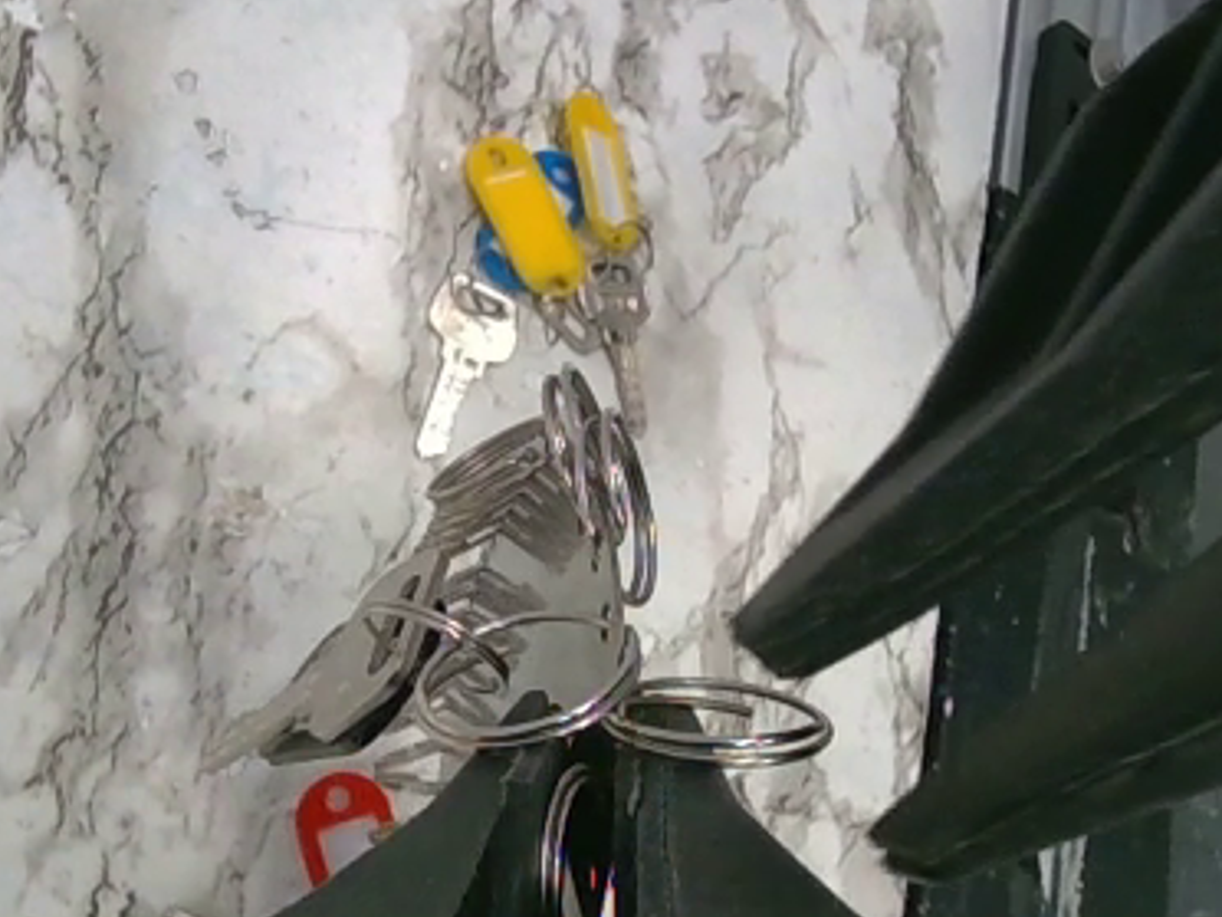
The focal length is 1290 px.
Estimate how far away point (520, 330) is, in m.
0.357
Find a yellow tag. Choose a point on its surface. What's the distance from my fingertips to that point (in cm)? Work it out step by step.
Where the fingertips would meet: pixel (599, 723), depth: about 14.9 cm
Yellow tag: pixel (514, 198), depth: about 35.6 cm
Forward = object depth - fingertip depth = 35.6 - 14.9 = 20.7 cm
Right of the fingertips: about -3.4 cm
Down from the fingertips: about -11.9 cm
Straight-line distance = sqrt(forward^2 + right^2 + down^2) = sqrt(20.7^2 + (-3.4)^2 + (-11.9)^2) = 24.1 cm
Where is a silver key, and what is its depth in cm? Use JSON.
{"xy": [471, 317], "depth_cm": 34.7}
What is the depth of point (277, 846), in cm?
29.4
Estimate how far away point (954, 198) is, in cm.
47.7
